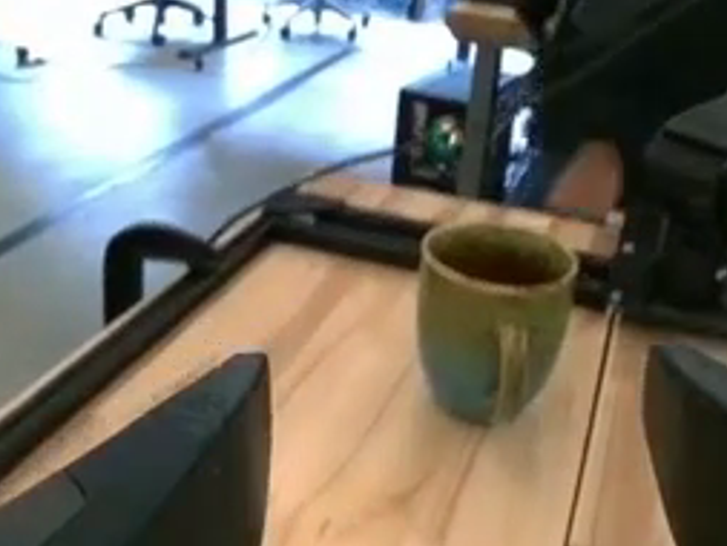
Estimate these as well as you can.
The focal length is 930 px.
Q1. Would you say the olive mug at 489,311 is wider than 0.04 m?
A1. Yes

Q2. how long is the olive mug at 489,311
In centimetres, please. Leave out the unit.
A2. 13.4

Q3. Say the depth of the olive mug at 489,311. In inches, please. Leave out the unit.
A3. 21.8

